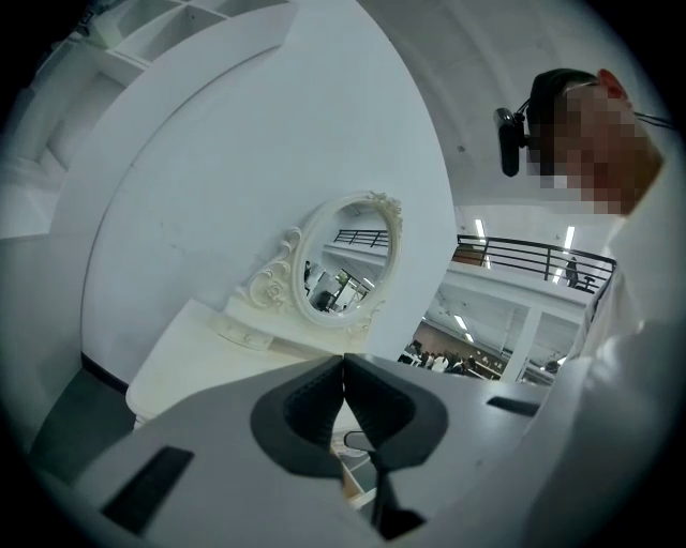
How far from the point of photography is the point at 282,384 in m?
0.07

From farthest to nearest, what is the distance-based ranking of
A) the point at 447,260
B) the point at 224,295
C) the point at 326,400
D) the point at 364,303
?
the point at 447,260 > the point at 364,303 > the point at 224,295 > the point at 326,400

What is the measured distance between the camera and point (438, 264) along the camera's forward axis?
1196 millimetres

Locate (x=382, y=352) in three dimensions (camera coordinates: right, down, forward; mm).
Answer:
(274, 542, 1048)

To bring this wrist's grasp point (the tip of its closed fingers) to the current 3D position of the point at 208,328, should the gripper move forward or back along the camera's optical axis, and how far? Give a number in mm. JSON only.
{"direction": "forward", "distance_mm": 293}

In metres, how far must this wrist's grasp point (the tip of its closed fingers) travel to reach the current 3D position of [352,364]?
0.02

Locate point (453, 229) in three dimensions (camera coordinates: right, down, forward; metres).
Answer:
(0.997, -0.411, 1.257)

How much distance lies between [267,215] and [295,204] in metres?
0.12

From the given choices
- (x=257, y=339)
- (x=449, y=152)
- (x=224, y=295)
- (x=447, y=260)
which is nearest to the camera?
(x=257, y=339)

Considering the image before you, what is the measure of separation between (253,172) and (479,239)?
4.29 meters

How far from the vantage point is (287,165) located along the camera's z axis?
1.769 ft

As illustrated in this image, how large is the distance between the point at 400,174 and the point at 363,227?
38.6 centimetres

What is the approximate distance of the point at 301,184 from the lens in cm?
58.3

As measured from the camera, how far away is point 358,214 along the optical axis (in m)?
0.76

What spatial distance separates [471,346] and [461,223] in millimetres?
4498

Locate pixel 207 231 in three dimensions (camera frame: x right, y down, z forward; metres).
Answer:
(-0.476, -0.154, 0.462)

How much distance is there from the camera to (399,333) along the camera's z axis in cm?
110.3

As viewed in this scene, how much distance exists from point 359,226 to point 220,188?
63.6 cm

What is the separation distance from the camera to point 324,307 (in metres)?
0.76

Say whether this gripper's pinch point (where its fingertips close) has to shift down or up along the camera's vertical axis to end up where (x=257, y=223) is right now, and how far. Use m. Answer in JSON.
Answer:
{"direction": "up", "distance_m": 0.247}

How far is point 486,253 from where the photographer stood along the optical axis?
106.23 inches

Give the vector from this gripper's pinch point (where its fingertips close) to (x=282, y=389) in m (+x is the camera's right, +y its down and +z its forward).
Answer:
(-0.036, 0.000, -0.046)

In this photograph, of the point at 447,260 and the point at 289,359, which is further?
the point at 447,260

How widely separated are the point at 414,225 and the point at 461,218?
493.5 centimetres

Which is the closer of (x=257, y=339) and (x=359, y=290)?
(x=257, y=339)

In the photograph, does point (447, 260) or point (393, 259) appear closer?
point (393, 259)

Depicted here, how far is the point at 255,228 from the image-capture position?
54.4cm
